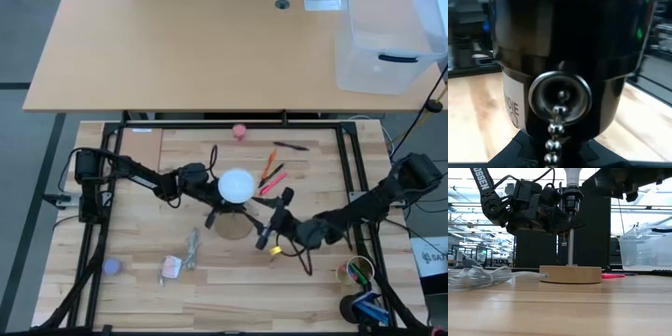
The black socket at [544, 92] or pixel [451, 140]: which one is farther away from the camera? pixel [451, 140]
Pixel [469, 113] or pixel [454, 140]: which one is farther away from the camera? pixel [469, 113]
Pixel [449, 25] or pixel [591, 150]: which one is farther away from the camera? pixel [449, 25]
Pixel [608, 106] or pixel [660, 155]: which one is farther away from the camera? pixel [660, 155]
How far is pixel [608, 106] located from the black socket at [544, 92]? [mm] roughly 23mm
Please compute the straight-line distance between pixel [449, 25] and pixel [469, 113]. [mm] roughly 192mm
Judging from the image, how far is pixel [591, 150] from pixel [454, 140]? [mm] roughly 215mm
